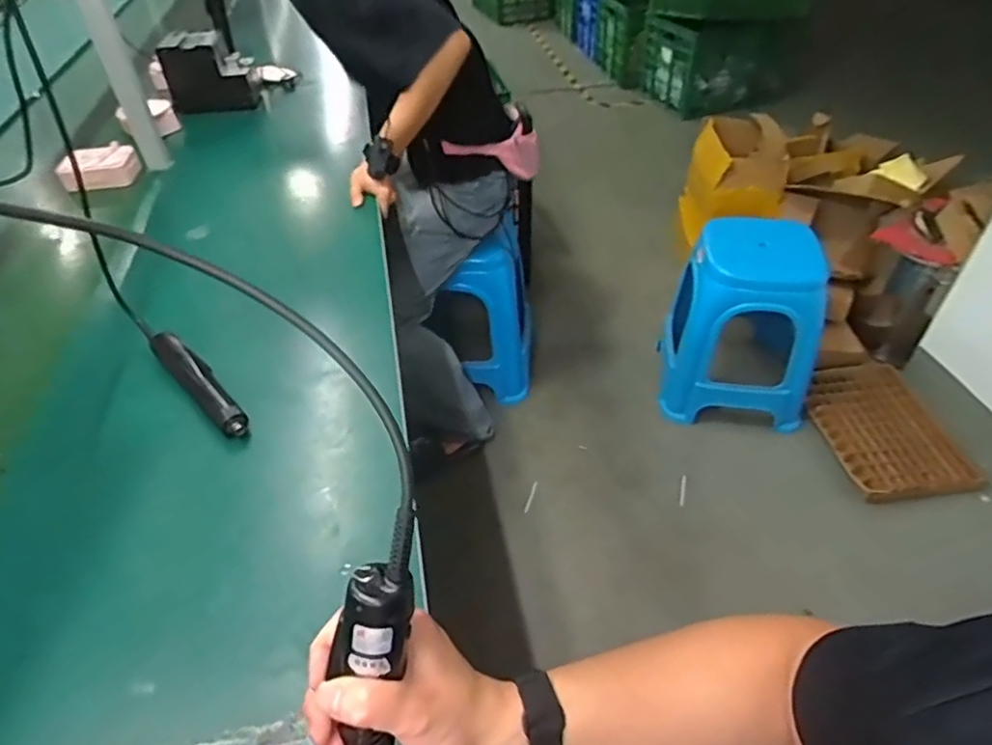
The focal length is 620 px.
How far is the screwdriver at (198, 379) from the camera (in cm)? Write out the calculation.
Edge pixels: (156, 333), (246, 434)
Physical span across the view ~ 16.7 cm
Apparent span = sqrt((246 - 156)**2 + (434 - 333)**2) = 135 px
Depth = focal length * physical span / apparent span = 620 * 16.7 / 135 = 76.7 cm
